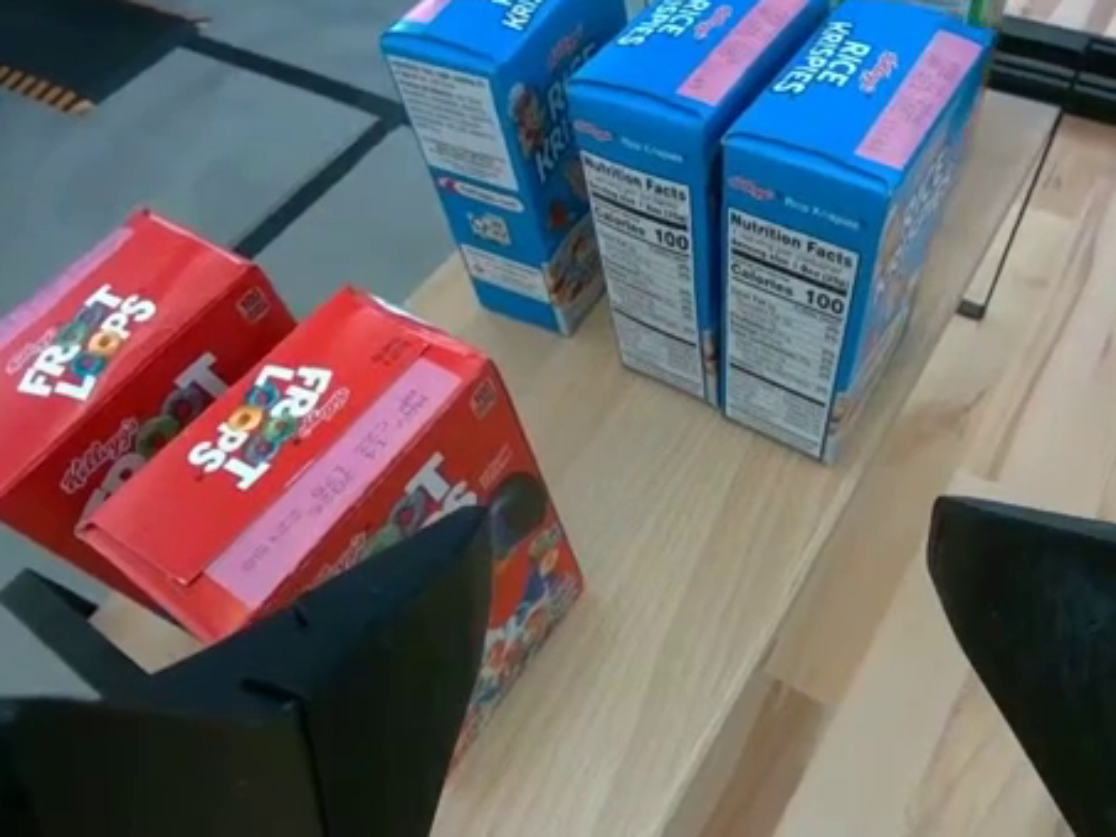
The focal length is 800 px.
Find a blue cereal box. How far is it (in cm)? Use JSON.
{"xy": [850, 137], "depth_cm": 18.8}
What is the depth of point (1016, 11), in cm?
66.9
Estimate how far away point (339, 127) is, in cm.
209.7
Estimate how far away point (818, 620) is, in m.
0.397
